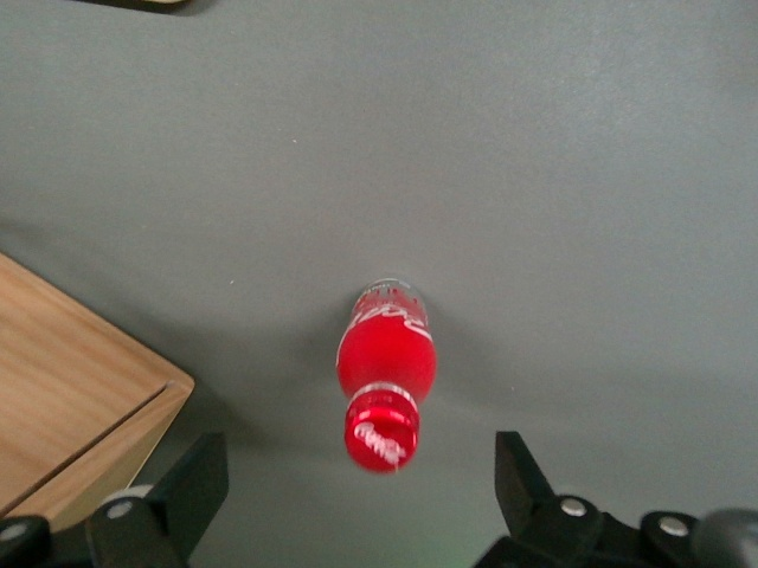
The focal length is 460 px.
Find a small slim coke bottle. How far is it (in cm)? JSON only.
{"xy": [385, 354], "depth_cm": 20.7}
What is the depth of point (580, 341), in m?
0.353
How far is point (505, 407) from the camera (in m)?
0.364
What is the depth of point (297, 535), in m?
0.386
